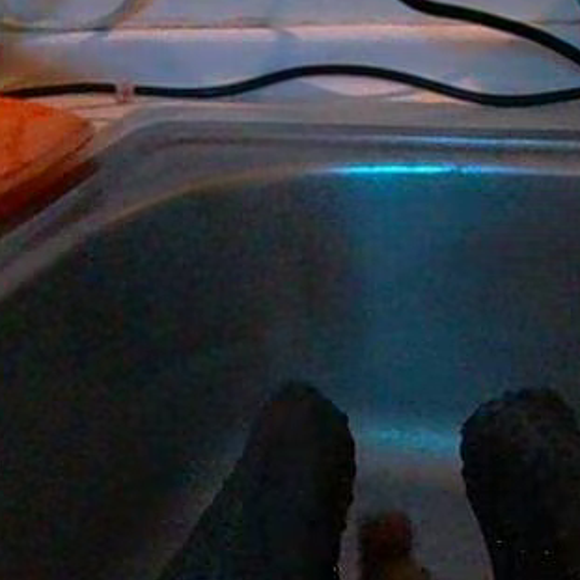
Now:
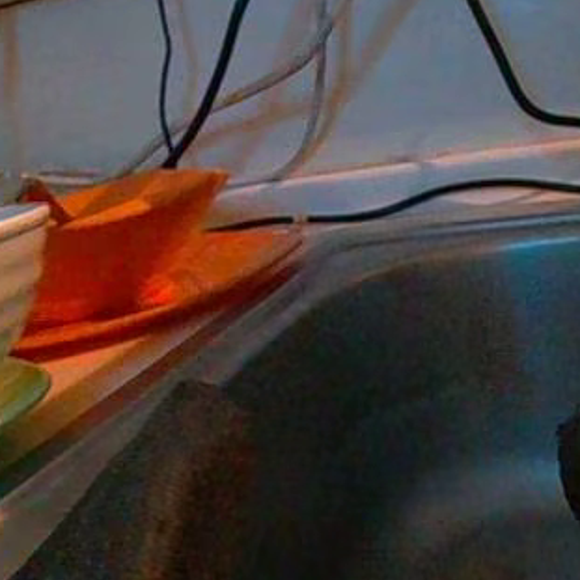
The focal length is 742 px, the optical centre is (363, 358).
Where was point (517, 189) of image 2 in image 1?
[390, 82]
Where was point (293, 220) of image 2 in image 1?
[116, 90]
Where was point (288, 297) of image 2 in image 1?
[60, 221]
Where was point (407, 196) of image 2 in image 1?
[257, 74]
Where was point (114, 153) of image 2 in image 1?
out of view
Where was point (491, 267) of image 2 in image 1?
[336, 192]
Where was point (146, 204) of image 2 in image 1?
out of view
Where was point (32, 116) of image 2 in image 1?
out of view
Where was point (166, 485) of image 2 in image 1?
on the gripper
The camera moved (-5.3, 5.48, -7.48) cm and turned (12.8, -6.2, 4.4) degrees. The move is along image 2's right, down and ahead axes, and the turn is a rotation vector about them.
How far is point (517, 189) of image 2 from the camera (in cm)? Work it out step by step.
Same point in image 1: (390, 82)
Lens distortion: small
With the camera's turn undone = (390, 82) rotated by (-12.8, 6.2, -4.4) degrees = (453, 253)
Disparity in x = 453 - 517 = -64 px
Pixels from centre = 453 - 363 = 90 px
Depth = (focal length * move right - pixels from centre * move ahead) / disparity = (742 * (-5.3) - 90 * (-7.48)) / (-64) = (-3932.6 - (-673.2)) / (-64) = -3259.4 / (-64) = 50.9 cm
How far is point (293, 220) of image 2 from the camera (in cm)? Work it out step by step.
Same point in image 1: (116, 90)
Lens distortion: small
With the camera's turn undone = (116, 90) rotated by (-12.8, 6.2, -4.4) degrees = (200, 286)
Disparity in x = 200 - 293 = -93 px
Pixels from centre = 200 - 363 = -163 px
Depth = (focal length * move right - pixels from centre * move ahead) / disparity = (742 * (-5.3) - (-163) * (-7.48)) / (-93) = (-3932.6 - 1219.24) / (-93) = -5151.84 / (-93) = 55.4 cm
